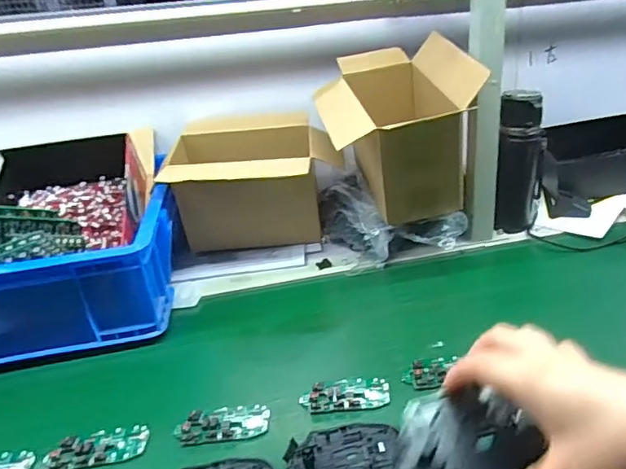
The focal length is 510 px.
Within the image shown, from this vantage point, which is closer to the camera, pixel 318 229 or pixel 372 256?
pixel 372 256

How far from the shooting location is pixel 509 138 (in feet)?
2.657

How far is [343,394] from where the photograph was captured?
0.576 metres

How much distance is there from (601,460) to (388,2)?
0.834 metres

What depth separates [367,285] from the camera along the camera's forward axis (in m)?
0.819

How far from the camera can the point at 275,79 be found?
4.502 feet

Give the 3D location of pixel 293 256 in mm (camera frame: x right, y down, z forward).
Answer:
(-31, 38, 876)

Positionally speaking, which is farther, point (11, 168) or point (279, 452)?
point (11, 168)

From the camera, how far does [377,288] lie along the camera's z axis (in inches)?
32.46

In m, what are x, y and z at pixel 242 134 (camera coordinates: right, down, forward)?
(-0.125, -0.181, 0.943)

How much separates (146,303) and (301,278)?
23.7 cm

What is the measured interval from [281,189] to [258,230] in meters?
0.092

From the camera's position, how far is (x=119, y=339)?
0.718m

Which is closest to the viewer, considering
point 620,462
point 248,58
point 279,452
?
point 620,462

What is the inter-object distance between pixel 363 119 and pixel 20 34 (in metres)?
0.657

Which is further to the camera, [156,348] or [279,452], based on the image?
[156,348]

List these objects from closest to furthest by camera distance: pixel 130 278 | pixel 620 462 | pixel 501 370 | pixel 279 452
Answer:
pixel 620 462 < pixel 501 370 < pixel 279 452 < pixel 130 278

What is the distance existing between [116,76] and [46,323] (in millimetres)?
807

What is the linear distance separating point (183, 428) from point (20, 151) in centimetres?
52.5

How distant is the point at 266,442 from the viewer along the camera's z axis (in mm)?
536

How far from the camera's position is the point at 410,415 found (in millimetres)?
332

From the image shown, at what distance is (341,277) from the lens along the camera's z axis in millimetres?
810

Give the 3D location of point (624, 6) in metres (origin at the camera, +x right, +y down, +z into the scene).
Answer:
(0.579, -0.426, 0.886)
